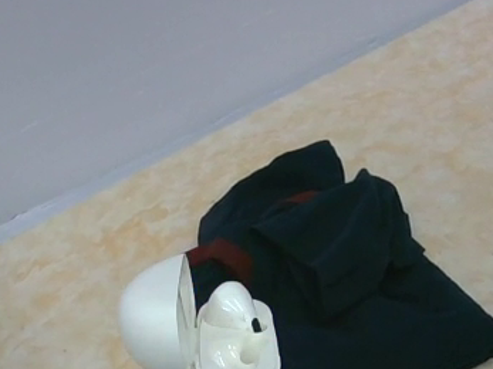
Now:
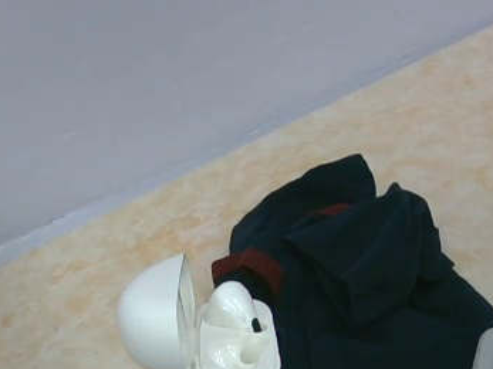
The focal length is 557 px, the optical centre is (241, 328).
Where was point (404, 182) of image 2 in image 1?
[373, 168]
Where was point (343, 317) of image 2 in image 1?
[314, 306]
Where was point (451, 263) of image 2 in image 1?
[421, 248]
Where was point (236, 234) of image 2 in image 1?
[204, 225]
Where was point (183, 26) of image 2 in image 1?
[144, 11]
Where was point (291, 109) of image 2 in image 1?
[258, 96]
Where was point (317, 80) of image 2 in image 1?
[283, 65]
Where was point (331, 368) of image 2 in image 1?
[303, 359]
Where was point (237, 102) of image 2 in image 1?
[203, 90]
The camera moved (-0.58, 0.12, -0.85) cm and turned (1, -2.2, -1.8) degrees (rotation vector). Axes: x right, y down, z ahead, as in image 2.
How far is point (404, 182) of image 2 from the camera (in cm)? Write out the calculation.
Match in image 1: (373, 168)
Lens distortion: small
With the camera's turn undone = (373, 168) rotated by (-1, 2.2, 1.8) degrees = (400, 181)
Shift in x = 400 - 404 = -4 px, too small to triangulate
Depth ≈ 53.9 cm
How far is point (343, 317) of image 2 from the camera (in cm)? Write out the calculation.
Match in image 1: (314, 306)
Lens distortion: small
With the camera's turn undone = (314, 306) rotated by (-1, 2.2, 1.8) degrees = (336, 318)
Shift in x = 336 - 343 = -7 px, too small to triangulate
Depth ≈ 39.1 cm
